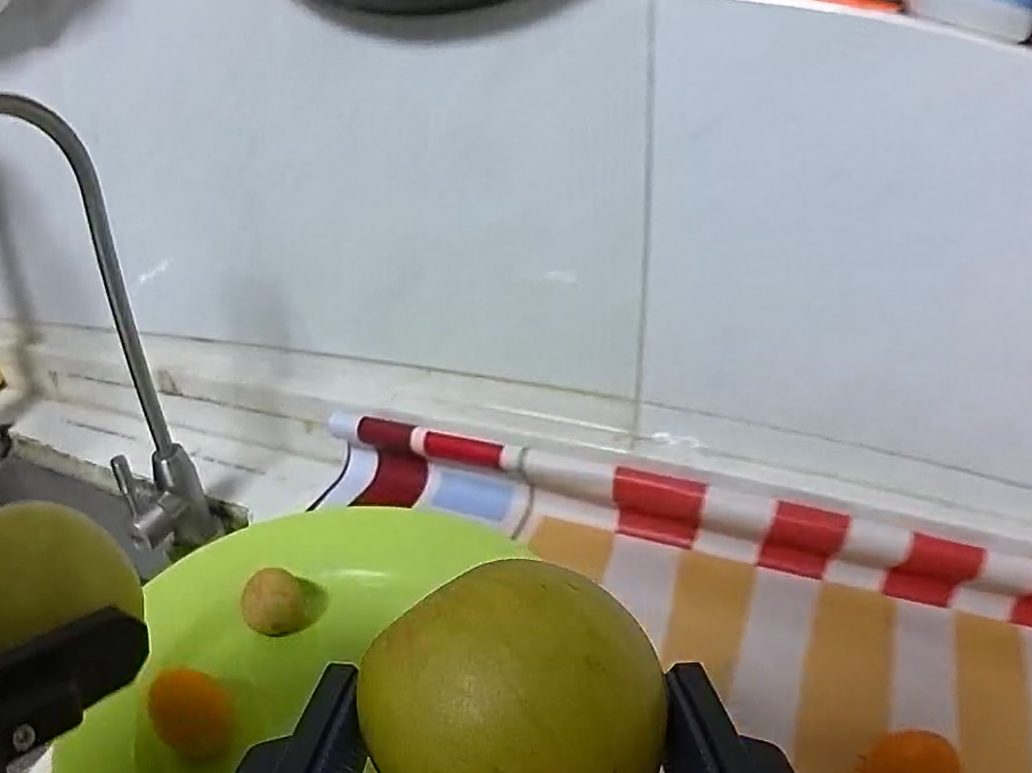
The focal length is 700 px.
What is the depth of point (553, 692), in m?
0.10
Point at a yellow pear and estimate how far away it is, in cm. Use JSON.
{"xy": [516, 709], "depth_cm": 9.4}
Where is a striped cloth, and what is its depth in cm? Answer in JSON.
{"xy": [1017, 709], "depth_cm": 23.6}
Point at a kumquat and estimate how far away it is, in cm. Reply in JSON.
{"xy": [191, 709], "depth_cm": 22.5}
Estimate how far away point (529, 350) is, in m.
0.33
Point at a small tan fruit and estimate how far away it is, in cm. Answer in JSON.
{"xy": [273, 601], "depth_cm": 27.7}
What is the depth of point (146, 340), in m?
0.43
